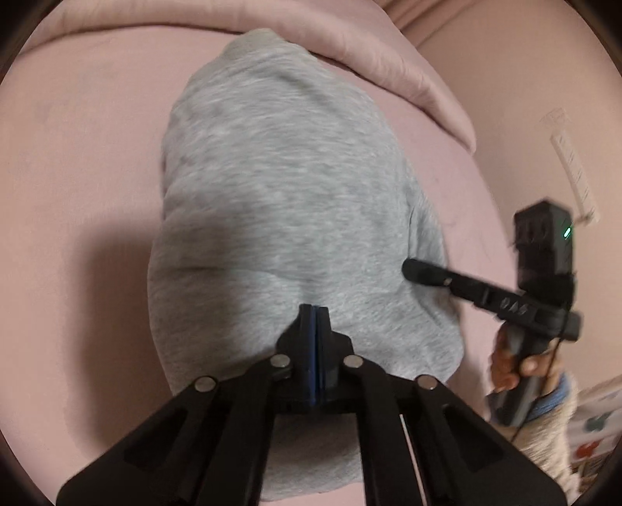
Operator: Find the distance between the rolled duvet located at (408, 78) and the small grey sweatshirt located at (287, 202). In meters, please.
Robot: 0.415 m
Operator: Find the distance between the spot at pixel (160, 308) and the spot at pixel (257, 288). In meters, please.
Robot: 0.045 m
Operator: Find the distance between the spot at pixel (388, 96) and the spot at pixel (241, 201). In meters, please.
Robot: 0.397 m
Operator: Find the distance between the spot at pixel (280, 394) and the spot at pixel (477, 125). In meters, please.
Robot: 1.308 m
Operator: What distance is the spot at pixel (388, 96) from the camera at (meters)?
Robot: 0.352 m
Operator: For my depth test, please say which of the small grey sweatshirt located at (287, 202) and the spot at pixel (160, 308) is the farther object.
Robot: the small grey sweatshirt located at (287, 202)
